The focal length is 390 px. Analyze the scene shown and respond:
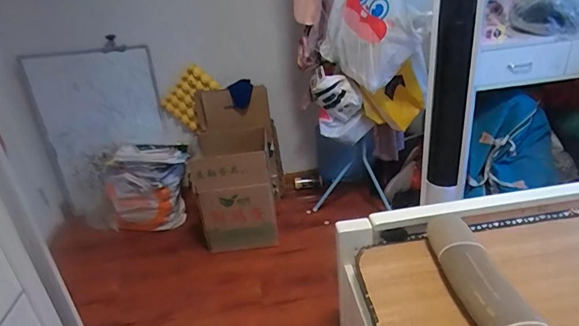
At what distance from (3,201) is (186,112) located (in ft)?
3.46

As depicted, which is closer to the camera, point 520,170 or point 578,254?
point 578,254

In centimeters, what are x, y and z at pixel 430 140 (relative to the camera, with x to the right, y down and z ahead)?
(59.9, -9.7, 167.2)

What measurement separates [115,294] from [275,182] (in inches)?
34.81

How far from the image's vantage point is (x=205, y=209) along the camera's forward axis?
67.80 inches

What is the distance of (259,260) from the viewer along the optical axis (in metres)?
1.73

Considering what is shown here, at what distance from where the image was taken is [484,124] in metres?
1.74

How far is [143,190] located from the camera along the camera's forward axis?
6.291ft

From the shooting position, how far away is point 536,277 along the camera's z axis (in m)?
0.98

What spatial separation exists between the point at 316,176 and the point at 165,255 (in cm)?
89.7

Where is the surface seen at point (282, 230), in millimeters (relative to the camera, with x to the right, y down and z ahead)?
(-32, 327, 1916)

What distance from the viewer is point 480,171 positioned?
176.3 centimetres

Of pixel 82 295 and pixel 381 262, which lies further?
pixel 82 295

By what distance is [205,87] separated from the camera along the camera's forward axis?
1892mm

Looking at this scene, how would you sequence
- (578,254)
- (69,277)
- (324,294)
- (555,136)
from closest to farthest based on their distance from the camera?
(578,254) < (324,294) < (69,277) < (555,136)

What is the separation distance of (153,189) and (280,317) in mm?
910

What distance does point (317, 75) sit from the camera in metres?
1.63

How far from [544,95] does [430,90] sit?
0.70 m

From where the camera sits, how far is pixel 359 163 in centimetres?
189.2

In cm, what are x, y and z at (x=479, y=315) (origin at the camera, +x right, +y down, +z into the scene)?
(40.0, 32.0, 82.6)

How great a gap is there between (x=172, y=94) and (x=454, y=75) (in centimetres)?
130.2

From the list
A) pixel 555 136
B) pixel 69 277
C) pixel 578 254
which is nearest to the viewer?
pixel 578 254

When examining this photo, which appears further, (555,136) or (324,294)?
(555,136)
